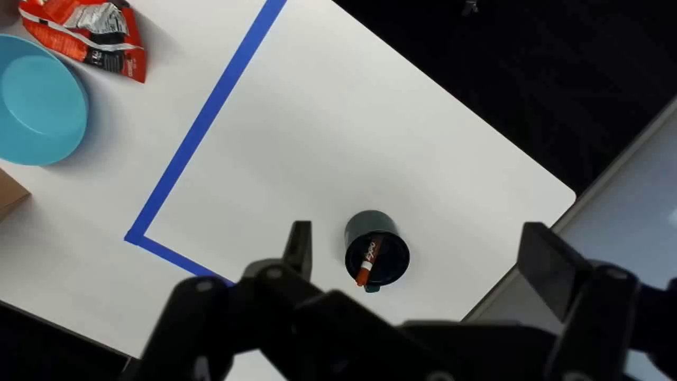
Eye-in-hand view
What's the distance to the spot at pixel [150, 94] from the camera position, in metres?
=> roughly 0.594 m
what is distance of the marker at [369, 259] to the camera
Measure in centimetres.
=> roughly 63.2 cm
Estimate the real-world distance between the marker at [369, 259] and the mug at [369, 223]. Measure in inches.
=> roughly 2.3 in
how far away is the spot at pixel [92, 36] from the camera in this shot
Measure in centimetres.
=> roughly 51.8 cm
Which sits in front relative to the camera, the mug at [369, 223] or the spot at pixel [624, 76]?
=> the mug at [369, 223]
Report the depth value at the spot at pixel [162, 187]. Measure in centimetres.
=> roughly 65.0 cm
